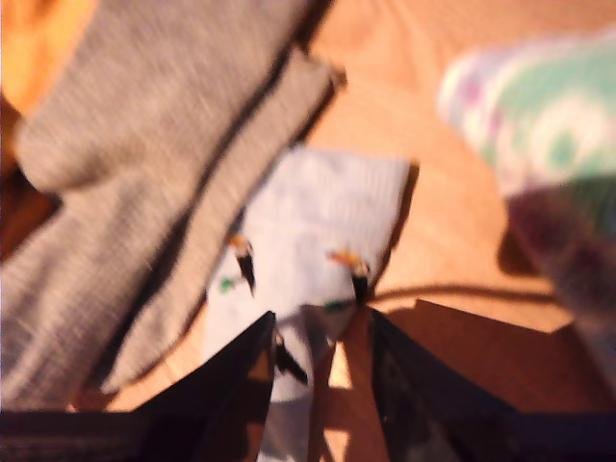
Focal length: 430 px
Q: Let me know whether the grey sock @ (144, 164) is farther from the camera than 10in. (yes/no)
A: no
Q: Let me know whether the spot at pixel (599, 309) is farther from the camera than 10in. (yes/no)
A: no
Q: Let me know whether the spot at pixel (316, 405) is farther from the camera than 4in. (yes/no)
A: yes
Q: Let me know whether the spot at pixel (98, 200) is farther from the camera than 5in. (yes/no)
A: yes
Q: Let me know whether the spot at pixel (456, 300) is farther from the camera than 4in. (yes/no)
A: yes
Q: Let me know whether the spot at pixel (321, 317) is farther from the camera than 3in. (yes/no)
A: yes
